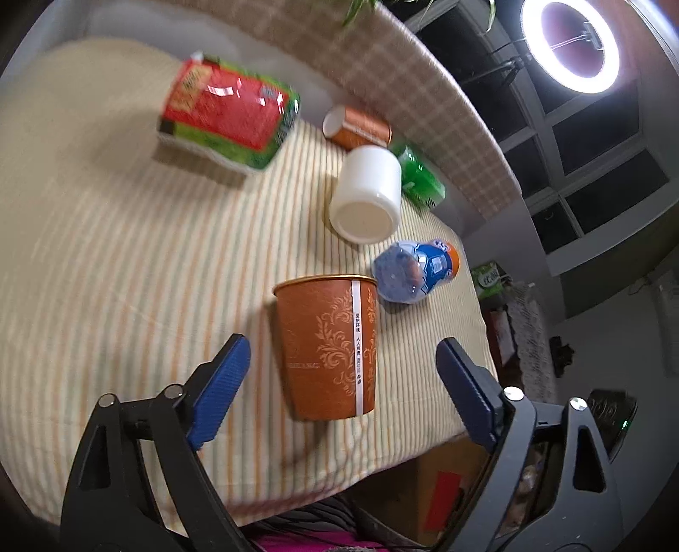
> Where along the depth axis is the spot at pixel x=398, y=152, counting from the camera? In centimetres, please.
Roughly 39.2 cm from the viewpoint.
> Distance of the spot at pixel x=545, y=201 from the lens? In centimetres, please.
I'd say 153.7 cm.
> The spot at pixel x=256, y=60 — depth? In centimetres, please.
The depth is 25.9 cm.
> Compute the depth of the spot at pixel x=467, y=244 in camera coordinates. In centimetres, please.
The depth is 72.0 cm.
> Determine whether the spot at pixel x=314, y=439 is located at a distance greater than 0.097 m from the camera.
Yes.
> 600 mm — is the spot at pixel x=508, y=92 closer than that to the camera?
No.
